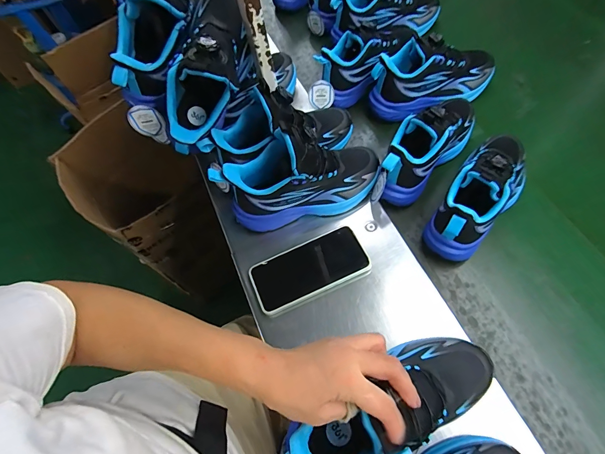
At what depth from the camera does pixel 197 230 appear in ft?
3.081

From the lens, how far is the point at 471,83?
0.600 m

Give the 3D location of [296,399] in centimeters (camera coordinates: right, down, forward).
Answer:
(-0.5, 13.4, 25.9)

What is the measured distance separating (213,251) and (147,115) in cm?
59.5

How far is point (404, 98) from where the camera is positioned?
0.590 metres

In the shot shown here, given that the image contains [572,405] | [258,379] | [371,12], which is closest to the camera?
[258,379]

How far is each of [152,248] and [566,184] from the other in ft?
2.850

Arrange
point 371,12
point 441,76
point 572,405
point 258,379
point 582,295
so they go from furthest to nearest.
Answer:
point 371,12, point 441,76, point 582,295, point 572,405, point 258,379

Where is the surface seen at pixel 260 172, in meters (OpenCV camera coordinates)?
(-0.059, -0.075, 0.474)

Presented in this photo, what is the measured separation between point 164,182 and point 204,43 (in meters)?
0.846

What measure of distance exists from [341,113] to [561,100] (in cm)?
41.5

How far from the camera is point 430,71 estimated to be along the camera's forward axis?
55.4 centimetres

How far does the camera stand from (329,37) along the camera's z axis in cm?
73.7

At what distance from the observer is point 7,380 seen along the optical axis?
192 mm

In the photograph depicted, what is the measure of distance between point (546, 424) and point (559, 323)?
0.408 ft

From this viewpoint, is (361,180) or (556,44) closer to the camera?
(361,180)

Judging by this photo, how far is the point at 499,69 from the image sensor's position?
25.65 inches

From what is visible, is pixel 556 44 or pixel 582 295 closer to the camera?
pixel 582 295

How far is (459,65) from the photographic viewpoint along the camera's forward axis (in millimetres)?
578

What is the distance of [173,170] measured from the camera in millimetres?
1147

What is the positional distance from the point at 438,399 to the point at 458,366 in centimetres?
4.5

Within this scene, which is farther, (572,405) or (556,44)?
(556,44)

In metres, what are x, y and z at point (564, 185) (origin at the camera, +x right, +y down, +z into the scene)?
(0.407, -0.063, 0.521)
